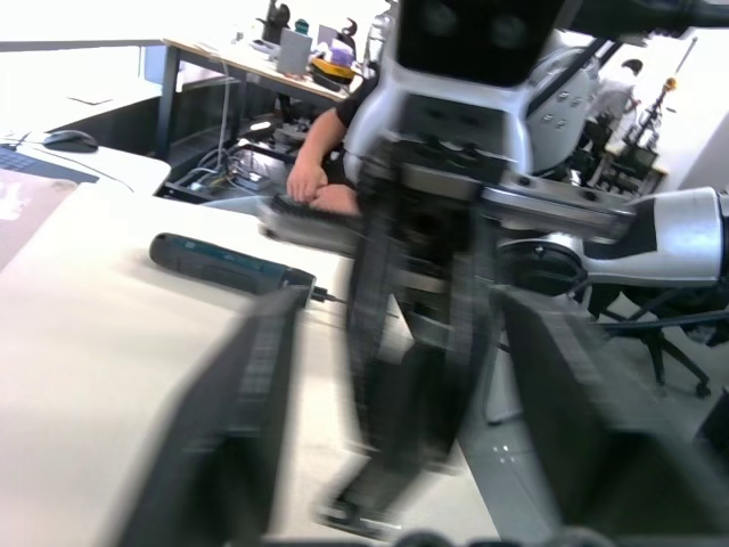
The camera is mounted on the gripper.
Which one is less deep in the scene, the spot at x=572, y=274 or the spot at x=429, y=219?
The spot at x=429, y=219, by the look of it.
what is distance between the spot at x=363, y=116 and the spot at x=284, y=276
Close to 0.313 meters.
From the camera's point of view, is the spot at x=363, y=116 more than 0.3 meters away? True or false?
False.
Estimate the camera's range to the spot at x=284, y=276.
I'd estimate 0.450 meters.
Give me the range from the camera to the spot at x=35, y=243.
I'd say 0.415 meters.
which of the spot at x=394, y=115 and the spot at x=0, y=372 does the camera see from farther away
Looks like the spot at x=0, y=372.
